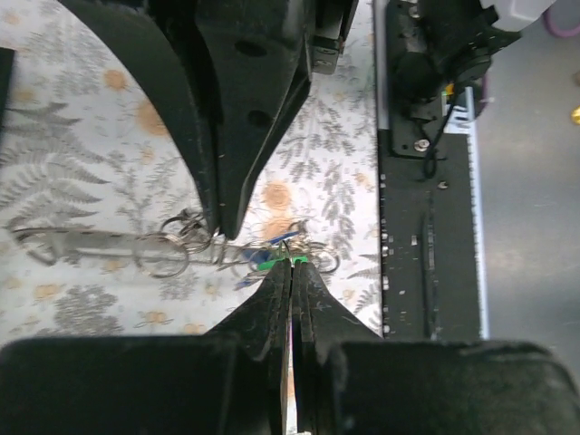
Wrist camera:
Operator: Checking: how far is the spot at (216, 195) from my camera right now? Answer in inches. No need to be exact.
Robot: 6 inches.
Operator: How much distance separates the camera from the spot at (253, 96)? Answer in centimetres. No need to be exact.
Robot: 11 centimetres.
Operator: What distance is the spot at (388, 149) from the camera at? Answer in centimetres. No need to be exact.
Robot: 45 centimetres.
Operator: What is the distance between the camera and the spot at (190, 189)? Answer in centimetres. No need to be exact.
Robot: 39 centimetres.
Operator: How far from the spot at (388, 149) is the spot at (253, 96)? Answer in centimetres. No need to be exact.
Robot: 36 centimetres.
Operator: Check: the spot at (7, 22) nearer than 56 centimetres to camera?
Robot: Yes.
